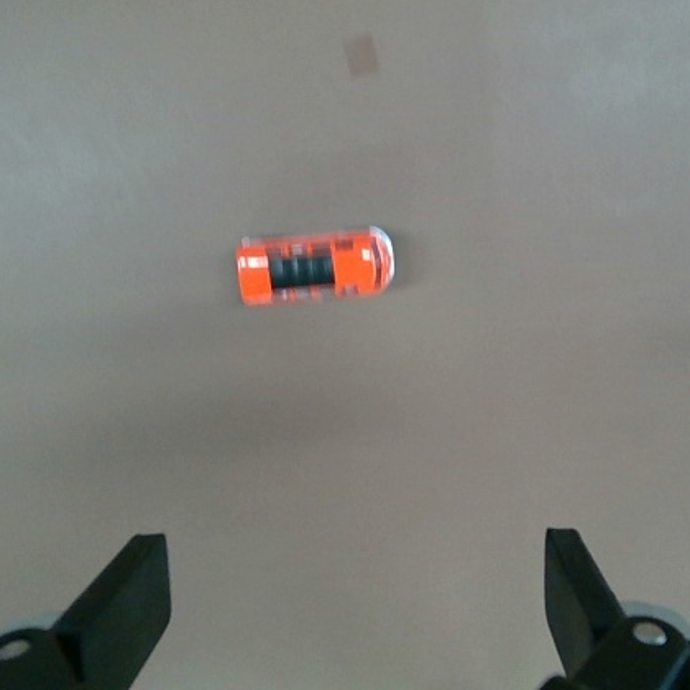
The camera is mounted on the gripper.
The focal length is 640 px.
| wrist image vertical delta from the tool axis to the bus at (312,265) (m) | up: 0.062 |
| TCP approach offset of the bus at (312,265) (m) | 0.339 |
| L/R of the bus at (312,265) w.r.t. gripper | left |
